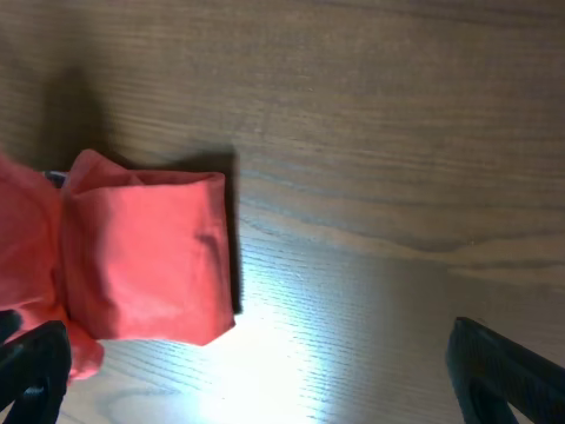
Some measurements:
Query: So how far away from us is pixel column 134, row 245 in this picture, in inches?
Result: Approximately 12.8 in.
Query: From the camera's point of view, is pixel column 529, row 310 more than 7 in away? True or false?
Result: true
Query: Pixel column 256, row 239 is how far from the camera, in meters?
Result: The depth is 0.344 m.
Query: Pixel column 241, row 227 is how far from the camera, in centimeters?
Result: Roughly 34.4 cm from the viewpoint.
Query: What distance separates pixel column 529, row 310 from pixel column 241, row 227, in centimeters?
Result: Roughly 24.5 cm.
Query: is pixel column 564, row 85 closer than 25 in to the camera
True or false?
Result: true
